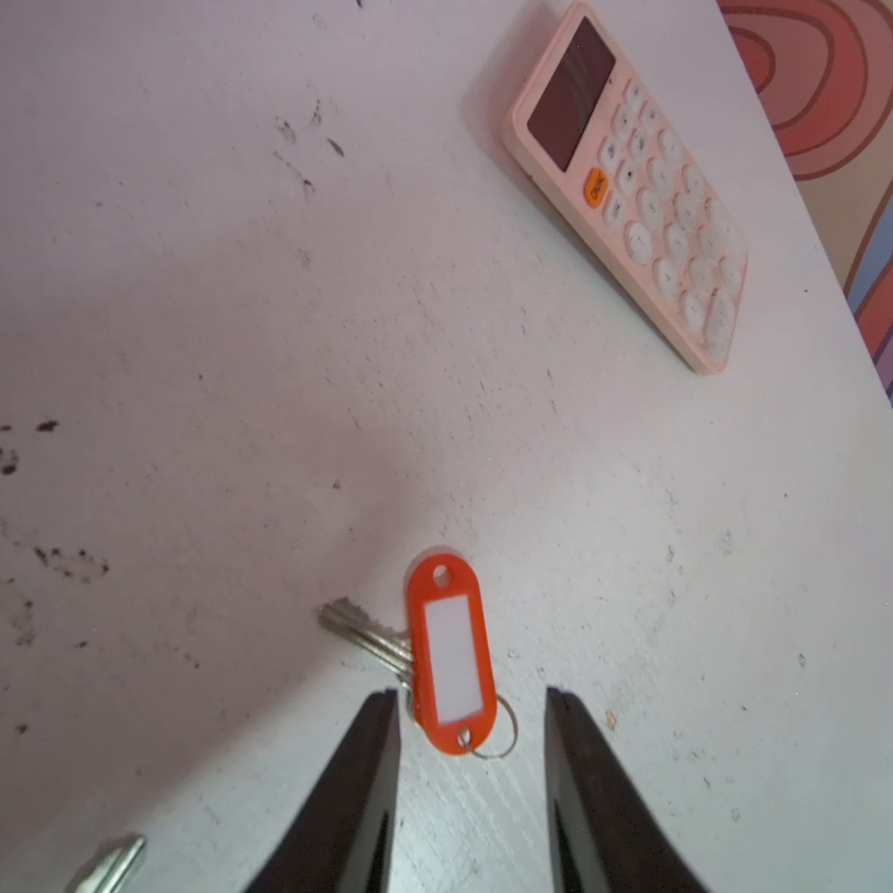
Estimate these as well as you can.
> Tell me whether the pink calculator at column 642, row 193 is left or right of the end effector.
right
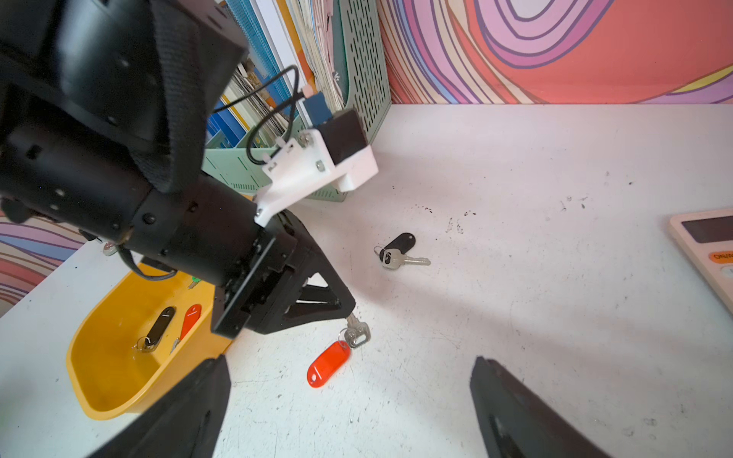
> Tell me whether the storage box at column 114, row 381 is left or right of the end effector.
left
